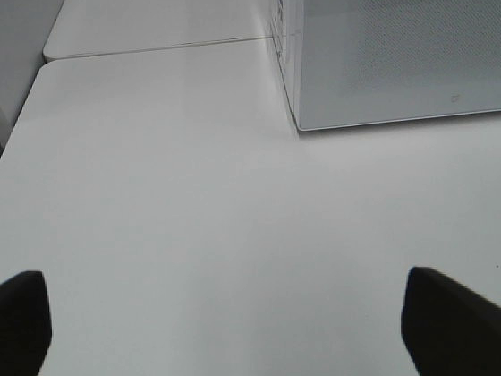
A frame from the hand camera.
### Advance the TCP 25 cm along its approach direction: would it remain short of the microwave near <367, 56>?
yes

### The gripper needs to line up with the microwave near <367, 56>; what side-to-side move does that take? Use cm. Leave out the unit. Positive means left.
-15.0

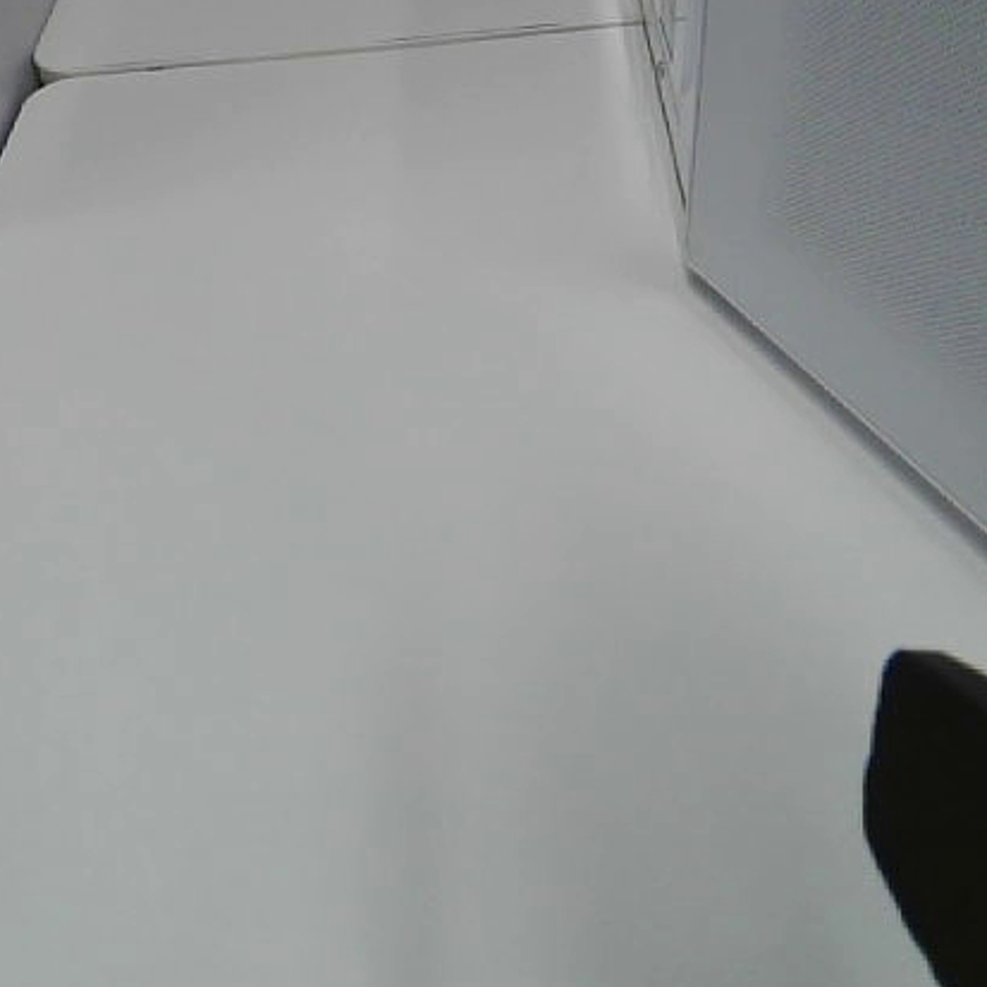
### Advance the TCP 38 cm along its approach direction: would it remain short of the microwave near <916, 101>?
no

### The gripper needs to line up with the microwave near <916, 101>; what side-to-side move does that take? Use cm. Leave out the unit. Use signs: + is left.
-16.1

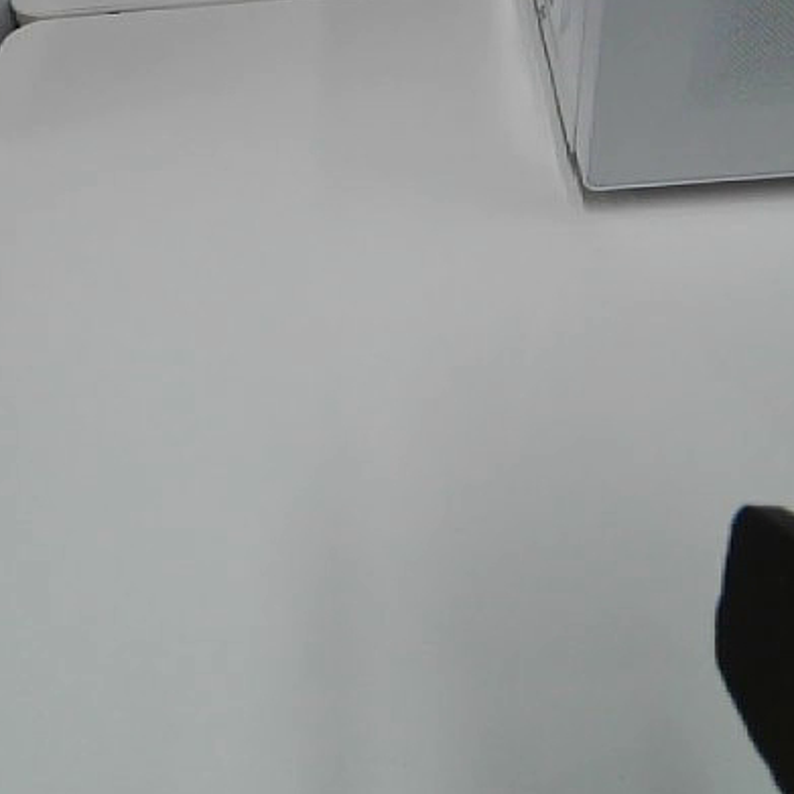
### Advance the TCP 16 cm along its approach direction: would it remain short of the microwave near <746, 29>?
yes

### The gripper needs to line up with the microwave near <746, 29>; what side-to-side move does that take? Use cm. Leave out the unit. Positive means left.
-18.9

